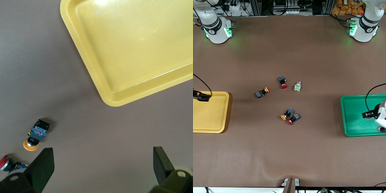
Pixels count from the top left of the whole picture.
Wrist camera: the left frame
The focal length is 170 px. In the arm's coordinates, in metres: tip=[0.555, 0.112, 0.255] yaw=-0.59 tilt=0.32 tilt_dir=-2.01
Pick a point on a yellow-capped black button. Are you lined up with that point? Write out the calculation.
Yellow-capped black button: pixel (37, 135)
Spot straight below the gripper: (103, 67)
Error right in the picture ≈ -0.173 m
Error up in the picture ≈ -0.166 m
Picture right, in the arm's axes = (cos(yaw), sin(yaw)) = (cos(-0.59), sin(-0.59)) = (0.831, -0.556)
Picture up, in the arm's axes = (-sin(yaw), cos(yaw)) = (0.556, 0.831)
Move = error right * picture right + error up * picture up = -0.173 * (0.831, -0.556) + (-0.166) * (0.556, 0.831) = (-0.236, -0.042) m
New position = tip + move = (0.555, 0.112) + (-0.236, -0.042) = (0.319, 0.070) m
Distance to move = sqrt((-0.236)^2 + (-0.042)^2) = 0.240 m
Lined up (within 0.02 m)? 0.240 >= 0.02, so no
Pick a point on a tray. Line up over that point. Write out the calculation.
Tray: pixel (157, 39)
Spot straight below the gripper: (103, 67)
Error right in the picture ≈ 0.124 m
Error up in the picture ≈ 0.063 m
Picture right, in the arm's axes = (cos(yaw), sin(yaw)) = (cos(-0.59), sin(-0.59)) = (0.831, -0.556)
Picture up, in the arm's axes = (-sin(yaw), cos(yaw)) = (0.556, 0.831)
Move = error right * picture right + error up * picture up = 0.124 * (0.831, -0.556) + 0.063 * (0.556, 0.831) = (0.138, -0.017) m
New position = tip + move = (0.555, 0.112) + (0.138, -0.017) = (0.693, 0.095) m
Distance to move = sqrt(0.138^2 + (-0.017)^2) = 0.139 m
Lined up already (within 0.02 m)? 0.139 >= 0.02, so no
